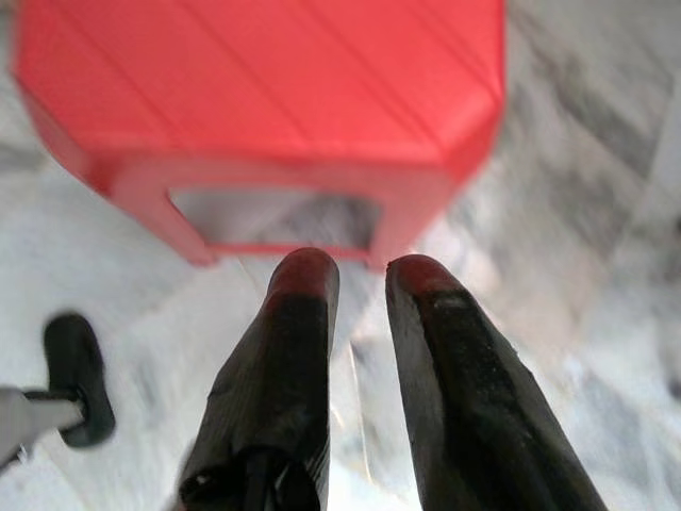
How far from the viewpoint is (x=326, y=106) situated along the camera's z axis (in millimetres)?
199

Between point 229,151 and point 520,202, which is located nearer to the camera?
point 229,151

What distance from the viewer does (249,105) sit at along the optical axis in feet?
0.65

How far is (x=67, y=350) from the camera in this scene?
57.1 cm

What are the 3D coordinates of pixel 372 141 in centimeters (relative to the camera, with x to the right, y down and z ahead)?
(1.6, -5.0, 19.8)

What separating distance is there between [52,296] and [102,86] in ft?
1.70

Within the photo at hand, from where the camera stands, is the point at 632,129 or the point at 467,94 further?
the point at 632,129

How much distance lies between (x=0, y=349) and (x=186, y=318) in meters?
0.26

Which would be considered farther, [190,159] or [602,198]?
[602,198]

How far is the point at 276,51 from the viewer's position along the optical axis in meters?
0.20

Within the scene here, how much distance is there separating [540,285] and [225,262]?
46.5cm

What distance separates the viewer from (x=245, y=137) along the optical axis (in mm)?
198

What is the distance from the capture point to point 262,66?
20.1 centimetres

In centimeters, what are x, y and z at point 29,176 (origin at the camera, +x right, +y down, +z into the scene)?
(-44.4, -10.4, 61.3)

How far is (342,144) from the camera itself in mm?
198

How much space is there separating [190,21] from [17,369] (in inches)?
24.04

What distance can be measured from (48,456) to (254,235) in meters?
0.41

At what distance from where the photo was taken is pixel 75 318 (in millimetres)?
594

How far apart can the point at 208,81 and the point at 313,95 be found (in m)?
0.05

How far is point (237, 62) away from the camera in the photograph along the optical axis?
201 millimetres

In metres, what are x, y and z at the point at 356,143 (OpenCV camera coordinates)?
(0.009, -0.049, 0.198)
